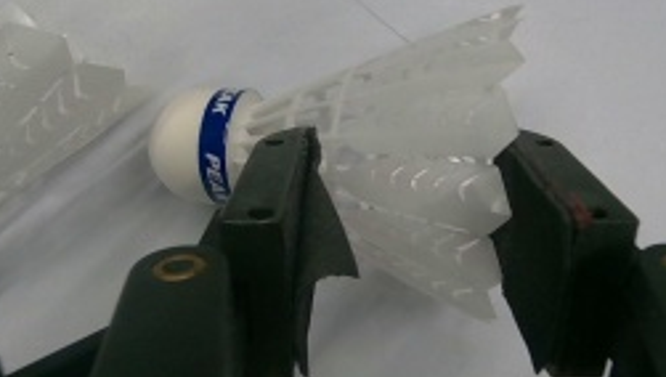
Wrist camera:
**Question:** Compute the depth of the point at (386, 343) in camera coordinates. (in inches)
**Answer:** Roughly 5.4in.

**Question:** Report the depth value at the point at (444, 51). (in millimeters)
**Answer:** Roughly 95mm.

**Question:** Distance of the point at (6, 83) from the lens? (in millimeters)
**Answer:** Roughly 100mm.

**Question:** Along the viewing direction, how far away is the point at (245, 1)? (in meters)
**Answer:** Roughly 0.157m.

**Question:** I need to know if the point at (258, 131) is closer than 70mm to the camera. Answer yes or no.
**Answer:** No.

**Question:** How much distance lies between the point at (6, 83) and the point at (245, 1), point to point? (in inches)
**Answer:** Roughly 2.9in.

